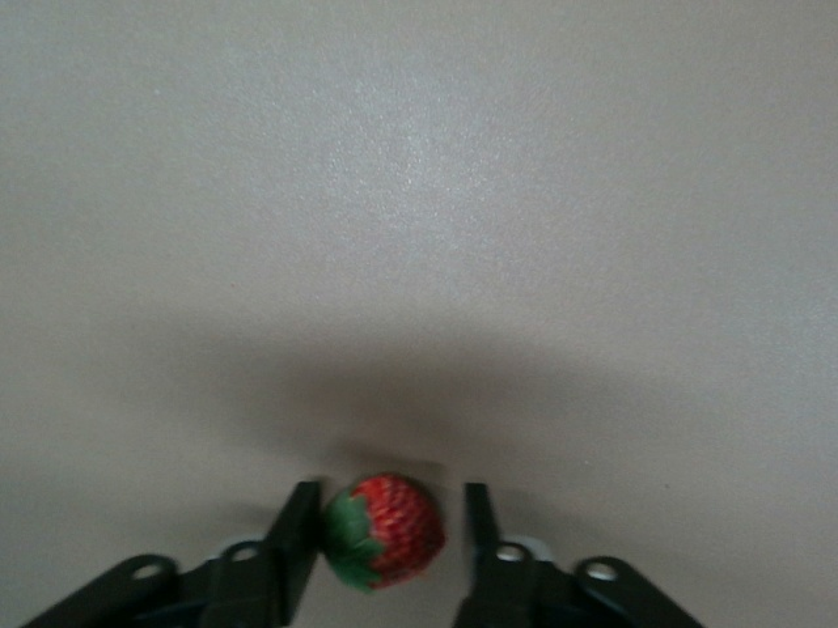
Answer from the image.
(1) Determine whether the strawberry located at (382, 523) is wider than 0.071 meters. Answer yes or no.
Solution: No
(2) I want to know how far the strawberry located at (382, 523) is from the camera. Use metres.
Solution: 0.136
